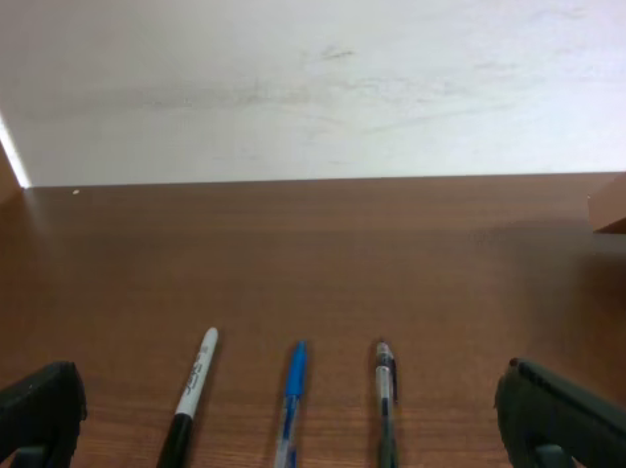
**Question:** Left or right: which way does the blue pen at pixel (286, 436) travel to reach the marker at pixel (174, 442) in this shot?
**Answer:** left

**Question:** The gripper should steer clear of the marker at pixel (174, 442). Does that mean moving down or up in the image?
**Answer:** up

